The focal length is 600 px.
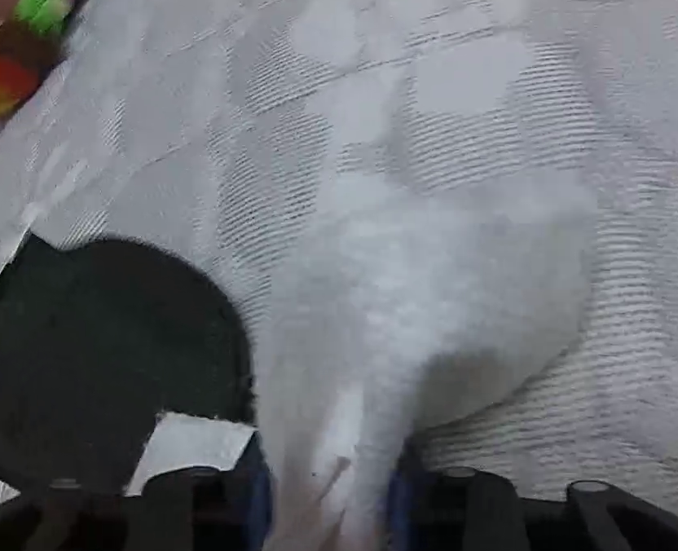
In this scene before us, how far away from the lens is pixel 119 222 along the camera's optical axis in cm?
26.6

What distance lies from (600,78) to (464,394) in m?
0.119

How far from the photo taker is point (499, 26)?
0.683 ft

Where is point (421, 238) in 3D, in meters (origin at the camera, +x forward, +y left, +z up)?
(0.134, -0.018, 0.008)

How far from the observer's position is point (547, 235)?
137 mm

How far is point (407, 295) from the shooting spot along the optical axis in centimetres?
12.9

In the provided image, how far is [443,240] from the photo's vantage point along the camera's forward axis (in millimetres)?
133

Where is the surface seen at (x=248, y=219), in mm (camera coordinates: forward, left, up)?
(227, 34, 21)

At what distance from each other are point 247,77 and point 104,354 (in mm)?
138

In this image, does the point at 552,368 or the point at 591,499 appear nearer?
the point at 591,499

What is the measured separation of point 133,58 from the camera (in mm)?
326

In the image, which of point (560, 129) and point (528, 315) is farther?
point (560, 129)

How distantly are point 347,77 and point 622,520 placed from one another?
0.641ft

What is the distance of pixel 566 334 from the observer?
14.8 cm

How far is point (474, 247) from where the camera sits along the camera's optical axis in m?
0.133

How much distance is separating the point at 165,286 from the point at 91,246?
4.9cm

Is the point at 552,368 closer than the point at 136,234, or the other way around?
the point at 552,368

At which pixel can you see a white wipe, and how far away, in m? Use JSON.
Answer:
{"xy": [429, 293], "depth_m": 0.129}
